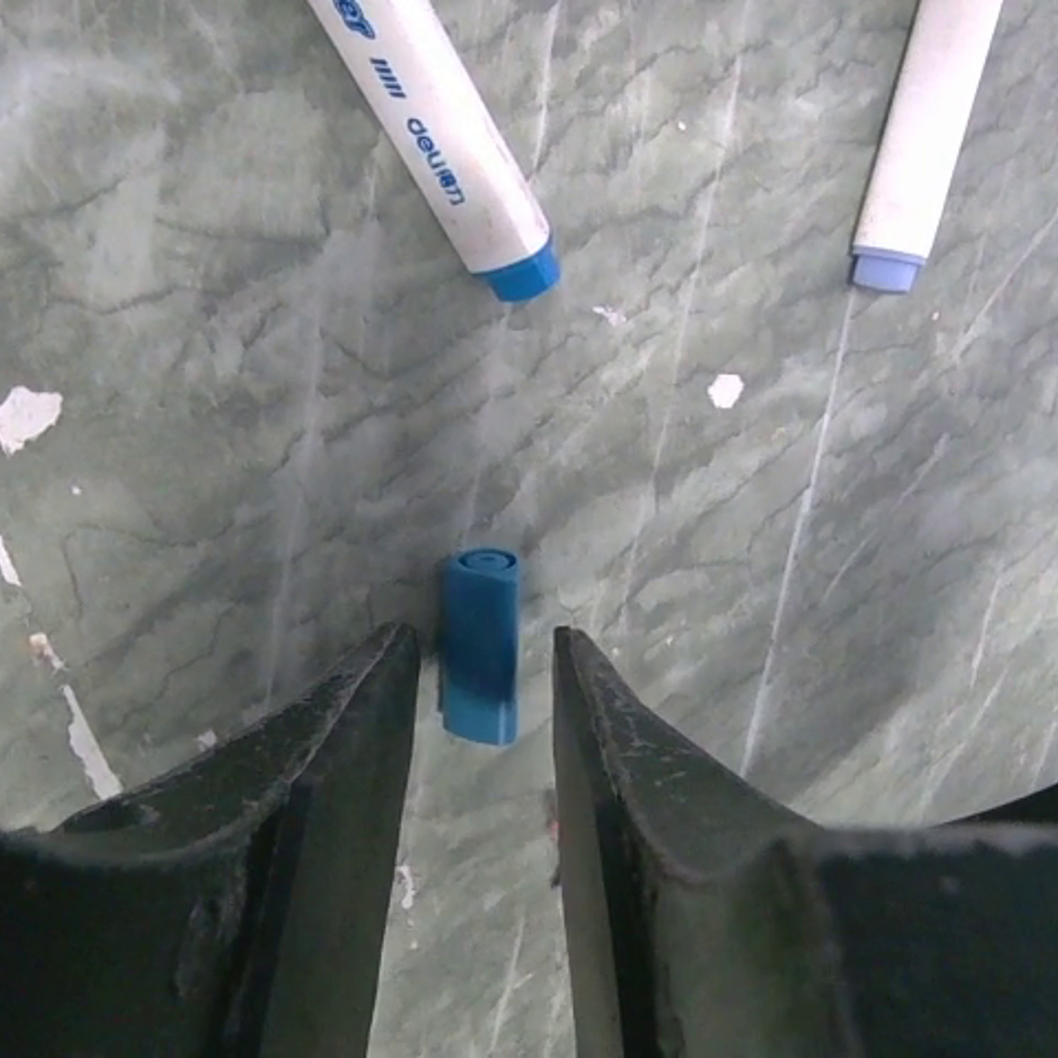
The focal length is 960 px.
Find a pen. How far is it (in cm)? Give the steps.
Location: (459, 137)
Endpoints: (404, 159), (485, 111)
Size in the image = √((485 - 404)² + (159 - 111)²) = 94 px
Physical size ≈ 1.2 cm
Distance from the camera = focal length × physical size / size in the image = 960 × 1.2 / 94 = 12.3 cm
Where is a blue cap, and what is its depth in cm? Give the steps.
Location: (483, 571)
Endpoints: (480, 549), (480, 741)
Size in the image = 741 - 549 = 192 px
Physical size ≈ 3.2 cm
Distance from the camera = focal length × physical size / size in the image = 960 × 3.2 / 192 = 16.0 cm
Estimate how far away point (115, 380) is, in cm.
11.9
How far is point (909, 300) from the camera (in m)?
0.19
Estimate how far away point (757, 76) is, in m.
0.15
